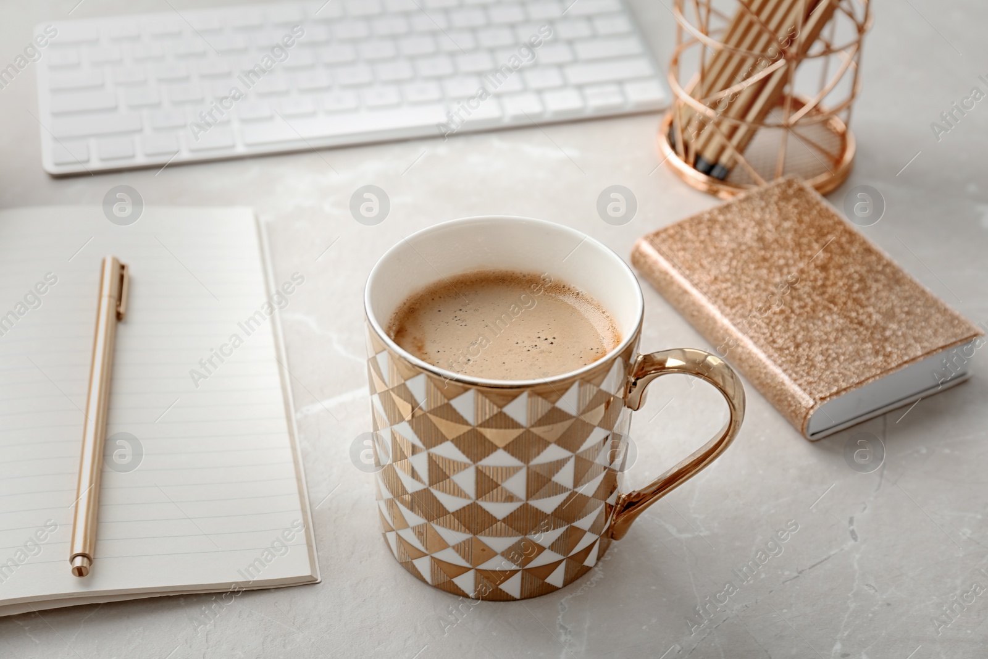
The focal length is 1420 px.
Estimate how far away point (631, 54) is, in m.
0.66
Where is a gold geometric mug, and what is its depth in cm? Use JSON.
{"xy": [516, 436], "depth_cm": 40.5}
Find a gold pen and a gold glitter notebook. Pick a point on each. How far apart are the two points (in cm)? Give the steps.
Gold pen: pixel (98, 413), depth: about 48.0 cm
Gold glitter notebook: pixel (806, 306), depth: about 52.2 cm
Difference across the image: about 25.2 cm
Depth difference = 52.2 - 48.0 = 4.2 cm
Straight-line distance = sqrt(difference across the image^2 + depth difference^2) = sqrt(25.2^2 + 4.2^2) = 25.5 cm
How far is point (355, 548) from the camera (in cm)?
47.0
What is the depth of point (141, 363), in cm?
50.8
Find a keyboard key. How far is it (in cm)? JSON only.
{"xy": [95, 125], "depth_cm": 61.5}
